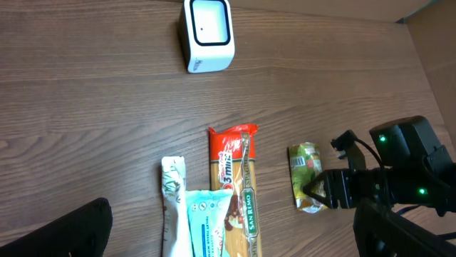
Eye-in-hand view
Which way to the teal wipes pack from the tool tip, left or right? left
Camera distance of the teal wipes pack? about 37.6 cm
